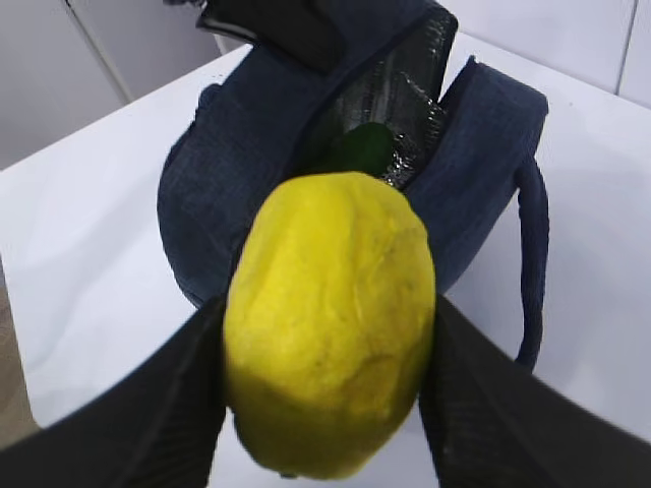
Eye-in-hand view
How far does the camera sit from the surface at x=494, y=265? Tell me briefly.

Somewhere near 0.404 m.

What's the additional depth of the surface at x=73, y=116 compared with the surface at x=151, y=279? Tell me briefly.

The surface at x=73, y=116 is 0.624 m farther back.

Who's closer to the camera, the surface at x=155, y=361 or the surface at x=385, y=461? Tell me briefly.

The nearer one is the surface at x=155, y=361.

